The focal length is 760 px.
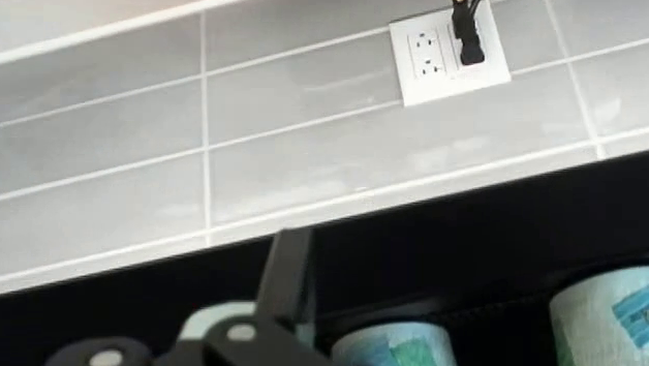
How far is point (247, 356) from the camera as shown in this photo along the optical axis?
0.366 feet

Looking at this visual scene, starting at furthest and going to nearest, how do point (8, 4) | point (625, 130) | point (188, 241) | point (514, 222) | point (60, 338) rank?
point (8, 4) > point (188, 241) > point (625, 130) > point (60, 338) > point (514, 222)

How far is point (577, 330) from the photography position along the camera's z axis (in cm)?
32.6

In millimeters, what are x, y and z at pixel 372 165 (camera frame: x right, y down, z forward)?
(50, -18, 778)

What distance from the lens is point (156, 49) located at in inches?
36.70

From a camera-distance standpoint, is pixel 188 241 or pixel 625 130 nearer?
pixel 625 130

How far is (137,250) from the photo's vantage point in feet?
2.636

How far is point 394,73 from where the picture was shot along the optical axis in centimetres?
82.5

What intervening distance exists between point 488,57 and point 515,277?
51.3cm

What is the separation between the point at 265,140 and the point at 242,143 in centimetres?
2.6

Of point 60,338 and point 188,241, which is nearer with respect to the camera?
point 60,338

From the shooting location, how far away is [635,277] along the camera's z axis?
0.322 meters

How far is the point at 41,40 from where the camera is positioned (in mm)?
987

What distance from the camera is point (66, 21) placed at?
3.254ft

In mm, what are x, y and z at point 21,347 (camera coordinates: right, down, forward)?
(-145, 79, 377)

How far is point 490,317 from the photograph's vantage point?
0.362 metres

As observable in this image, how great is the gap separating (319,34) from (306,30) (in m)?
0.019

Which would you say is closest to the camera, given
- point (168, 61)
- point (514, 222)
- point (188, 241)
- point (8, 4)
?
point (514, 222)

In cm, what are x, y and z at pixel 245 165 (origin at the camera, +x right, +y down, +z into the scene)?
(-8.3, -1.9, 81.9)

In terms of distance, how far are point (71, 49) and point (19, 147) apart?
0.143 meters

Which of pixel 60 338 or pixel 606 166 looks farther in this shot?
pixel 60 338

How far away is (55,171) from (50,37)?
8.03 inches

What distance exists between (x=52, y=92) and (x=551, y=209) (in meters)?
0.752
